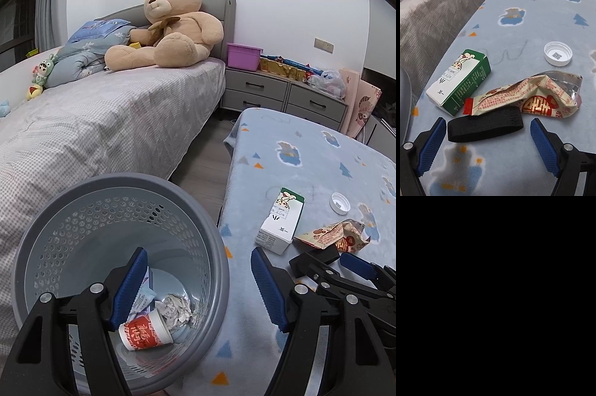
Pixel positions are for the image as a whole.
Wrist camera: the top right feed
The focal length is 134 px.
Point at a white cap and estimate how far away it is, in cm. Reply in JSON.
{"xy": [558, 53], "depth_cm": 16.7}
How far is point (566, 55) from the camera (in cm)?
16.0
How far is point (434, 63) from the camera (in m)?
0.537
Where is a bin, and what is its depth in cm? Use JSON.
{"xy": [401, 91], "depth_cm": 16.1}
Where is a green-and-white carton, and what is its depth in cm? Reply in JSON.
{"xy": [459, 81], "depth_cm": 14.2}
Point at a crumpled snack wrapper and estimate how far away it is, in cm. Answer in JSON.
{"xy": [534, 99], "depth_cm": 12.7}
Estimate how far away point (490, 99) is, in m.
0.121
